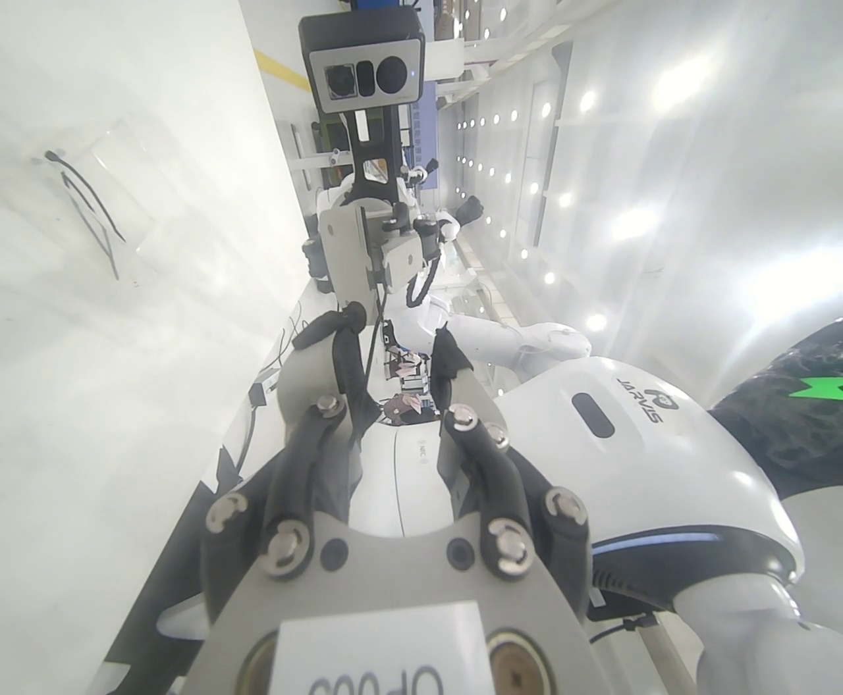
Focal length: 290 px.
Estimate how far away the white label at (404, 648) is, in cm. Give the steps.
Real size: about 3.3 cm
Edges: (276, 648), (485, 648)
Size in the image = 485 - 276 = 209 px
Depth = focal length * real size / size in the image = 290 * 3.3 / 209 = 4.6 cm
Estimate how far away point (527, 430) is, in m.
0.403
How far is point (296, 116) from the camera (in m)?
2.717
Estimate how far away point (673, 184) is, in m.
3.194
